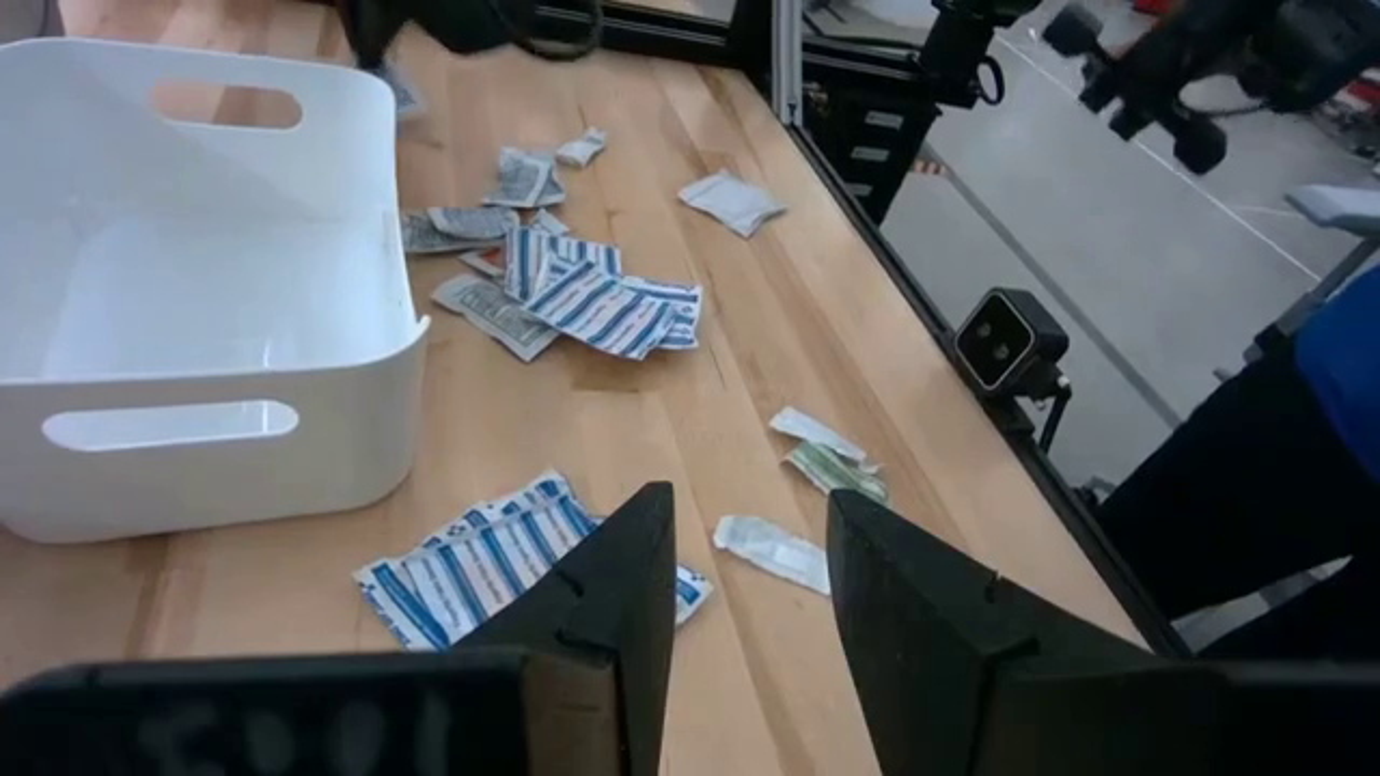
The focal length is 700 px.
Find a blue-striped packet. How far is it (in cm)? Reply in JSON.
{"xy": [596, 311], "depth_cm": 35.0}
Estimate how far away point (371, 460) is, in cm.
23.5
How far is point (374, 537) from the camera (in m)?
0.248
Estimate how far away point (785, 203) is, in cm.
50.3
